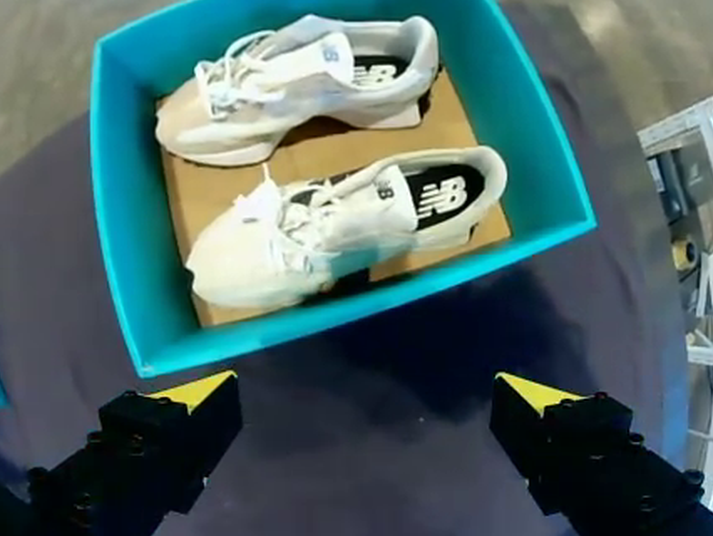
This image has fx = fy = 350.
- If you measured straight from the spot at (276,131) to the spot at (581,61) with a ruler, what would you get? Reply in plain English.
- Estimated: 489 mm.
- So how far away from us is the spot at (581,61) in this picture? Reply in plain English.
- Estimated at 407 mm.
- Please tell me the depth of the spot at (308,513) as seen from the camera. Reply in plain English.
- The depth is 346 mm.
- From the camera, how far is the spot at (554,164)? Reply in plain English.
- 261 mm from the camera.
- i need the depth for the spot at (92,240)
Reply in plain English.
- Estimated at 334 mm.
